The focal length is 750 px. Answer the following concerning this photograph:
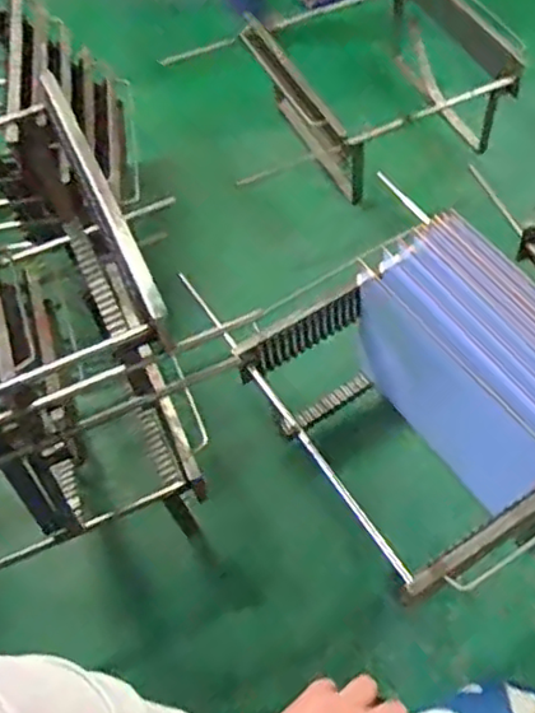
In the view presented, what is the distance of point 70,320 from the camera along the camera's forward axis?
1.252 meters

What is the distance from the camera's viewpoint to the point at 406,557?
109.4 centimetres

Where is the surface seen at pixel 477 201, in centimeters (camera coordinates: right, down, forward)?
(42.4, -31.2, 148.0)

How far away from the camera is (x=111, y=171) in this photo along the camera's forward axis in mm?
1320

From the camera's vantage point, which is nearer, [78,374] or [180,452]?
[78,374]

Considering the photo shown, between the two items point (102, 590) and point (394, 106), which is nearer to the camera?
point (102, 590)

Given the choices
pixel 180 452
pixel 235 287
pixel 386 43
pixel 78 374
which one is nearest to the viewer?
pixel 78 374

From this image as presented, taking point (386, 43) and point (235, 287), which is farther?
point (386, 43)

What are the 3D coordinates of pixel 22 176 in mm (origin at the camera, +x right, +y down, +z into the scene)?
(-398, -294, 1251)

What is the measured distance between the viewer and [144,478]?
125.5cm

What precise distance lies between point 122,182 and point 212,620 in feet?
2.487

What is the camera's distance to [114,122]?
1418mm

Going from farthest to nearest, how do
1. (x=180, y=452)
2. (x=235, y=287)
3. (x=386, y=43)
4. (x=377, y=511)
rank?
(x=386, y=43), (x=235, y=287), (x=377, y=511), (x=180, y=452)

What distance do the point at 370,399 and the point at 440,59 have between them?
3.025ft

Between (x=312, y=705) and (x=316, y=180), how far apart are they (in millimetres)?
1159

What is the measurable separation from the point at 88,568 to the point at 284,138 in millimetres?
897

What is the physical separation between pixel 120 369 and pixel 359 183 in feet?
2.887

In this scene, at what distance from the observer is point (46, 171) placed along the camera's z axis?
1.249 metres

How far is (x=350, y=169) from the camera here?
155.3 cm

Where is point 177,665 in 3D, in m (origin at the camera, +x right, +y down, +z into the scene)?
(-0.137, 0.480, 1.189)

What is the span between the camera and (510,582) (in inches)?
43.36

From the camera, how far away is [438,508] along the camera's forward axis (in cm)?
113.9

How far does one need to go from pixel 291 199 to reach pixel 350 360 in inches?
17.40
